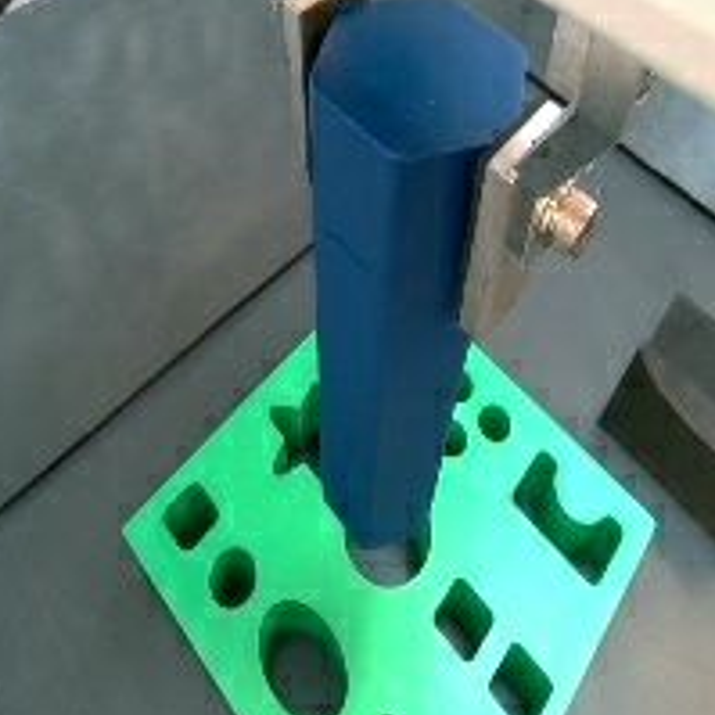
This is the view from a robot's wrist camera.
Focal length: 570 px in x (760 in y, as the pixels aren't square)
Please give distance of the spot at (680,314) from the spot at (174,605). Report lengths in cm.

40.1 centimeters

Please give distance of the spot at (379,70) from the spot at (170,379). Report lengths in cm.

34.3 centimeters

Please give distance of the spot at (116,382) from the spot at (364,105). Report lengths in cm.

34.1 centimeters

Could you check which is nearer to the camera, the spot at (379,70) or the spot at (680,314)?

the spot at (379,70)

What's the range from the camera to the spot at (170,379)? Report lengths in cm.

43.4 centimeters

What's the depth to the spot at (174,605)? Report lengths in cm.

31.2 centimeters

Compare the spot at (418,695) with the spot at (116,382): which one is closer to the camera?

the spot at (418,695)

Looking at this photo, what's the depth of the spot at (364,105)? Report lengths in cm.

12.4 centimeters

